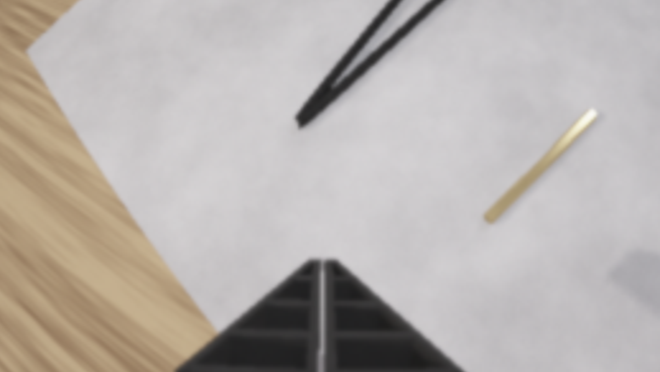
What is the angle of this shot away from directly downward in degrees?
20
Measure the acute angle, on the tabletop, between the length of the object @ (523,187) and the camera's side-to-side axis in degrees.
41
